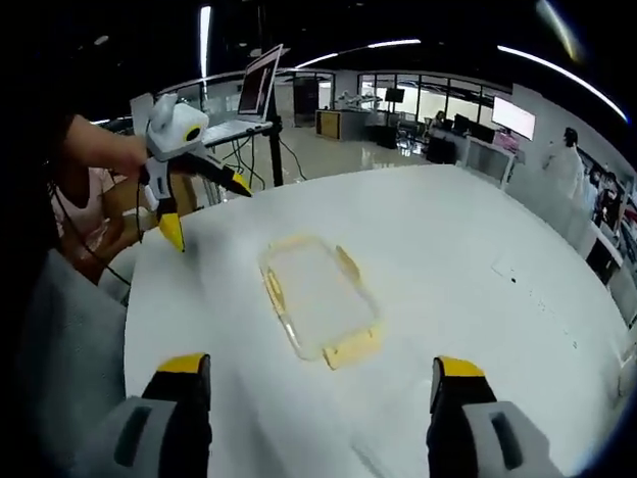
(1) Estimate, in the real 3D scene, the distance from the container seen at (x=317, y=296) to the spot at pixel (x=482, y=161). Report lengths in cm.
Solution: 187.8 centimeters.
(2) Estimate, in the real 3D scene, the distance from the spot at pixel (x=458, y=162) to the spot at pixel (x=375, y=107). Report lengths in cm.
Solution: 355.4 centimeters.
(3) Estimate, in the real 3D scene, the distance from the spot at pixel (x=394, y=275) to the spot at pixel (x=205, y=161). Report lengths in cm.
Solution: 32.2 centimeters.
